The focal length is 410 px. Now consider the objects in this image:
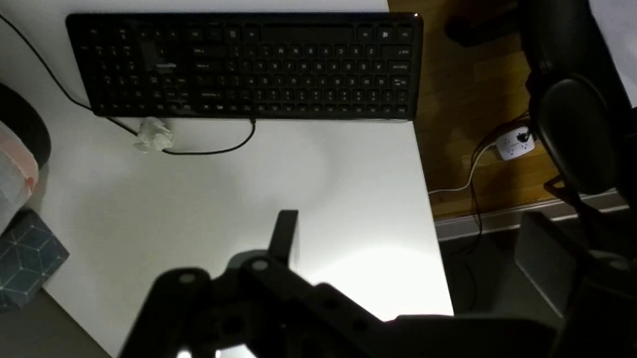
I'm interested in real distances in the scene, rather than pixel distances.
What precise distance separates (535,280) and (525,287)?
122.2 centimetres

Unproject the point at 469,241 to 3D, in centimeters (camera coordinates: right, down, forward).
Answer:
(56.2, 23.2, 150.5)

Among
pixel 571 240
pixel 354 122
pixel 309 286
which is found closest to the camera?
pixel 309 286

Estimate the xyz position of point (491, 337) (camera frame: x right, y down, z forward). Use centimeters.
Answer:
(3.8, 3.5, 8.9)

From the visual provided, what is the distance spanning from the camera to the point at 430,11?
1185 mm

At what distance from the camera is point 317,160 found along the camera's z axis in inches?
24.52

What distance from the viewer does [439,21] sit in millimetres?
1198

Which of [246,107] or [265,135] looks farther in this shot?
[265,135]

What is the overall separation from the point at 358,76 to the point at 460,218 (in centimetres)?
121.0

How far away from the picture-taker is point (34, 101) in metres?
0.611

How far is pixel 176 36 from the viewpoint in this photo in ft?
1.702

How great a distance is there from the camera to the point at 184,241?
2.452 feet

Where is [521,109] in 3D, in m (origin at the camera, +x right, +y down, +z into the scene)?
(0.670, -0.229, 1.329)

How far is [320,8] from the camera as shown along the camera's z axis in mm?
498

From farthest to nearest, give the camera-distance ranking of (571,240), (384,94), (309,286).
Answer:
(384,94), (571,240), (309,286)

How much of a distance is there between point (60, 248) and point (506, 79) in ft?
4.161

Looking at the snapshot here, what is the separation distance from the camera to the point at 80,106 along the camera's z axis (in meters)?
0.609

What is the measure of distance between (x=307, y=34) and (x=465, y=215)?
1279mm

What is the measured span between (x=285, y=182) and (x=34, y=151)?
36.7 cm

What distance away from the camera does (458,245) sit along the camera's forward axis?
1.502 m

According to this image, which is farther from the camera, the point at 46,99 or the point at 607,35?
the point at 607,35

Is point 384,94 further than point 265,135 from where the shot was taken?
No

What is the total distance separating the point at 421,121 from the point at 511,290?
1.980ft
